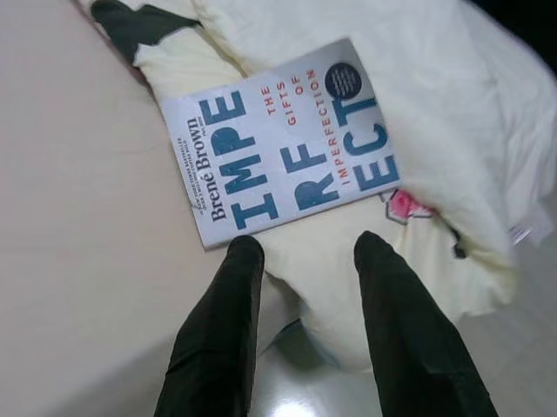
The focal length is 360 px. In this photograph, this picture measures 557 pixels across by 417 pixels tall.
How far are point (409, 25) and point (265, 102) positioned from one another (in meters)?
0.215

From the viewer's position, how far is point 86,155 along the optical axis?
0.382m

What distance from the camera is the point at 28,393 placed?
26.7cm

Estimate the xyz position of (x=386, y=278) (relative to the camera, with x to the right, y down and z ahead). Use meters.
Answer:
(0.023, 0.016, 0.079)

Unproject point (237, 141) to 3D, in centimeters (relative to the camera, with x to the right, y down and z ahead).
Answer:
(-4.2, -6.3, 33.2)

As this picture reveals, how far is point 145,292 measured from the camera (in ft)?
1.017

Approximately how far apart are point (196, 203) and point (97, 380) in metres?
0.162

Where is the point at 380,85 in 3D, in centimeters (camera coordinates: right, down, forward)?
(10.1, -12.7, 36.4)

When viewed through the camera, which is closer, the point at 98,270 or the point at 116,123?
the point at 98,270

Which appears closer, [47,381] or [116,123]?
[47,381]

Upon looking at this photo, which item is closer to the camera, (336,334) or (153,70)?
(336,334)

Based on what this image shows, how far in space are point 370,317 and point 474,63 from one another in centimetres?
41.3

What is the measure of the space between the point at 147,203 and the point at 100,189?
0.054 meters

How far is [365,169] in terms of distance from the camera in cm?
32.9

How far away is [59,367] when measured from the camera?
0.277 meters

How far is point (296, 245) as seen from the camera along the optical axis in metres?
0.318

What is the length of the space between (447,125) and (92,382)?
385mm

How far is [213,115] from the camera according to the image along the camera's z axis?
0.334 metres

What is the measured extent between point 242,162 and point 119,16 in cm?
27.4

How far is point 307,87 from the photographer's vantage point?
12.88 inches

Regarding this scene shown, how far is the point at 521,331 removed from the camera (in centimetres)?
82.5
